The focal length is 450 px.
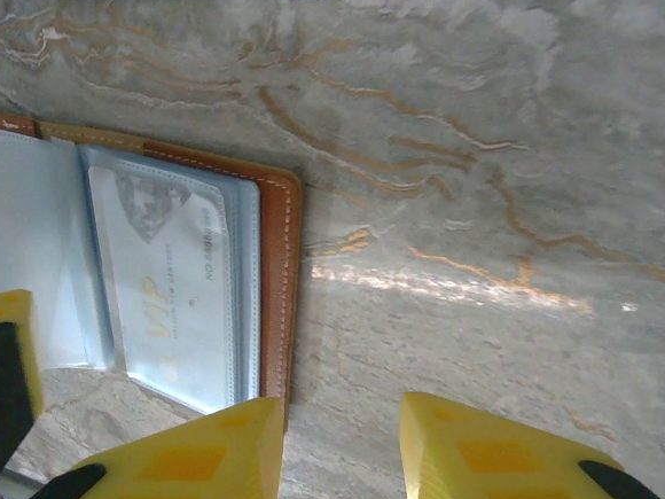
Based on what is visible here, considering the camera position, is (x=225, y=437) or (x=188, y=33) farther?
(x=188, y=33)

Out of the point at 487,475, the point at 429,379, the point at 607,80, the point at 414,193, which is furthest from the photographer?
the point at 429,379

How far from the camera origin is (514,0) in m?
0.095

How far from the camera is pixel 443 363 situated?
13.9cm

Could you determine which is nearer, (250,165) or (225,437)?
(225,437)

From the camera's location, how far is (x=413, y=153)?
116 mm

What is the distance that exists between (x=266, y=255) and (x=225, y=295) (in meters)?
0.019

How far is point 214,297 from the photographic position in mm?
146

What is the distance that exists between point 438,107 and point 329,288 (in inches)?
2.53

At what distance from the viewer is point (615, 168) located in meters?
0.100

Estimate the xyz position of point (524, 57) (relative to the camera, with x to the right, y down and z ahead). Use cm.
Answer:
(4.3, -4.3, 9.9)

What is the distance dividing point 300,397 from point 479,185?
0.339ft

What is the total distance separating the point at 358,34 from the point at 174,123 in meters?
0.065

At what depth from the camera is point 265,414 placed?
8.1cm

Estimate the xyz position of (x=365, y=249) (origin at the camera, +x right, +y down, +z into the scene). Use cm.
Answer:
(1.0, 0.0, 13.3)

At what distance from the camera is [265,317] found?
15.0 cm

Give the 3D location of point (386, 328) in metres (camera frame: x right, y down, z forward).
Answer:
(0.017, 0.025, 0.141)

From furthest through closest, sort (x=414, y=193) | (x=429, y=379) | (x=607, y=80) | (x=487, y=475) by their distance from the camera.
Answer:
1. (x=429, y=379)
2. (x=414, y=193)
3. (x=607, y=80)
4. (x=487, y=475)

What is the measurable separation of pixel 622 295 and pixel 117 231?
0.153 meters

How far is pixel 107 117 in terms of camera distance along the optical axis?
0.150 meters

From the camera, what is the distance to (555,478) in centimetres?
5.8

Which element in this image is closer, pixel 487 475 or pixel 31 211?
pixel 487 475
